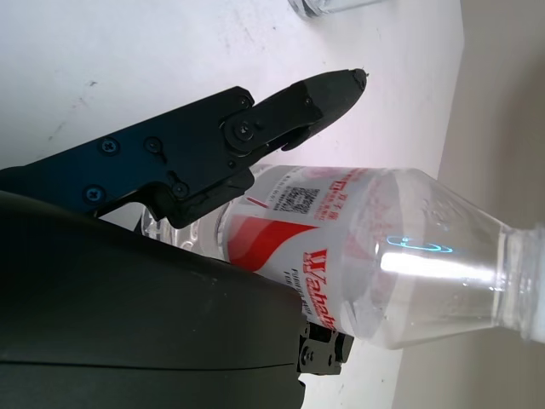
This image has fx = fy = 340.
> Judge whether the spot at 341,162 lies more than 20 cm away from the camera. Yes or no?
Yes
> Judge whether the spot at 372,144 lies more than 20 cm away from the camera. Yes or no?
Yes
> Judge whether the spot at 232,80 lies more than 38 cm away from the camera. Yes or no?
No
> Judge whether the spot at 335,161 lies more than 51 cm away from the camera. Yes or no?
No
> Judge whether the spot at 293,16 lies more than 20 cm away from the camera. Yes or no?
Yes
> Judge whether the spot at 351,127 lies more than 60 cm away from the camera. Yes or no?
No
